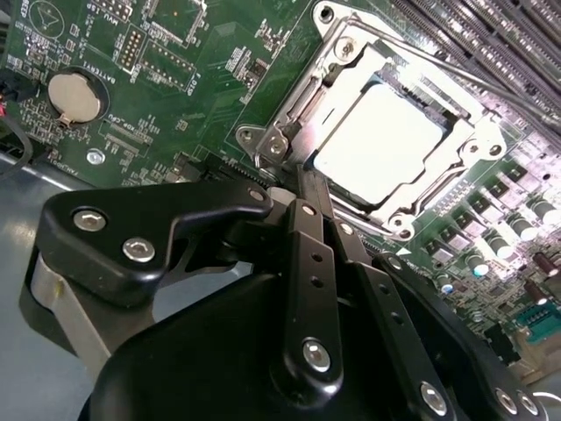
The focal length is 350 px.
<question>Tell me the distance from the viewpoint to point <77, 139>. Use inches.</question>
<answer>6.0in</answer>
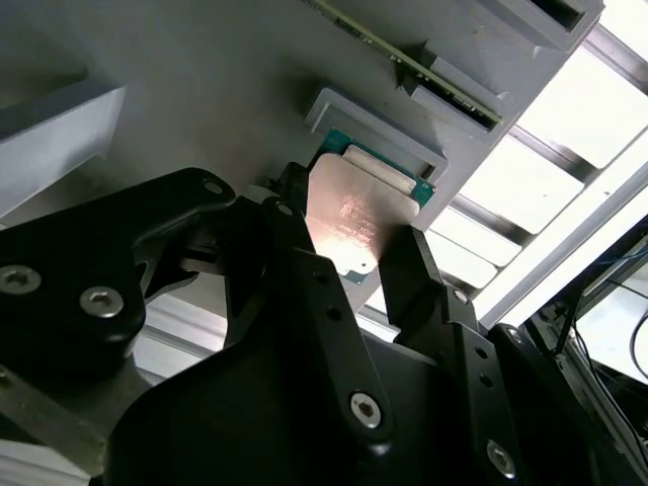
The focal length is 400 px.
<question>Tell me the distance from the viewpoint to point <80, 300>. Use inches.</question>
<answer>2.5in</answer>
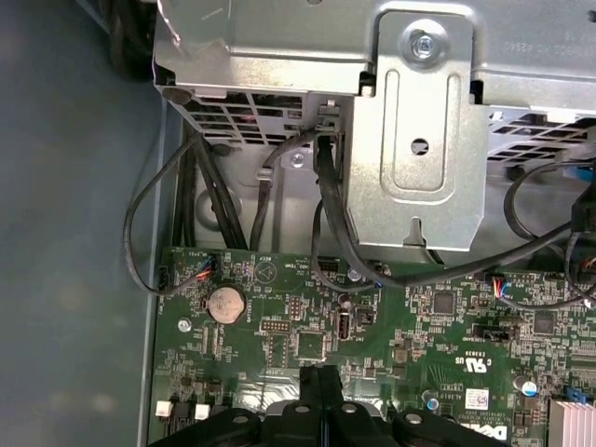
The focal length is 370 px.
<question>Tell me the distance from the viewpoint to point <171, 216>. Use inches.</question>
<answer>8.7in</answer>
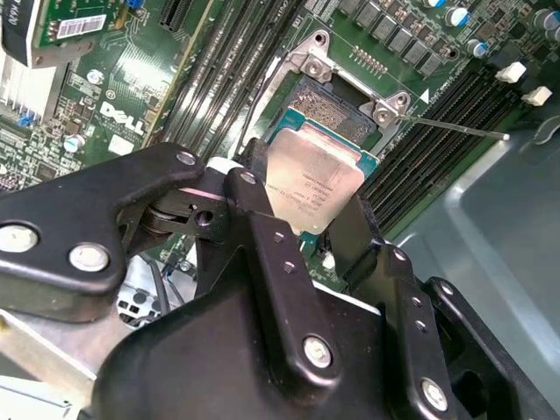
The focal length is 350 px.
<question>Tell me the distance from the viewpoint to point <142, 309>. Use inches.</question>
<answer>11.6in</answer>
